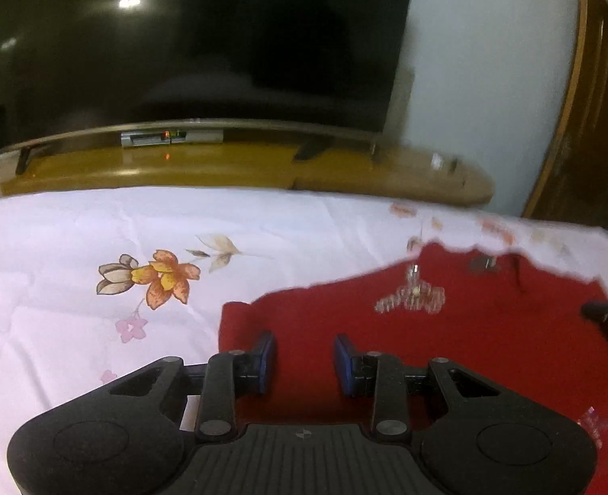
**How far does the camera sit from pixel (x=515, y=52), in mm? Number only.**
790

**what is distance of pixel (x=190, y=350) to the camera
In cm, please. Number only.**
13.0

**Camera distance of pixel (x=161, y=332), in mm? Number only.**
135

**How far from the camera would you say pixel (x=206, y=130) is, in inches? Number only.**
25.0

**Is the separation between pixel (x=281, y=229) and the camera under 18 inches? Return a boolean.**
True

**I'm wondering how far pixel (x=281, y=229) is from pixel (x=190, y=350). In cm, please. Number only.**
12.1

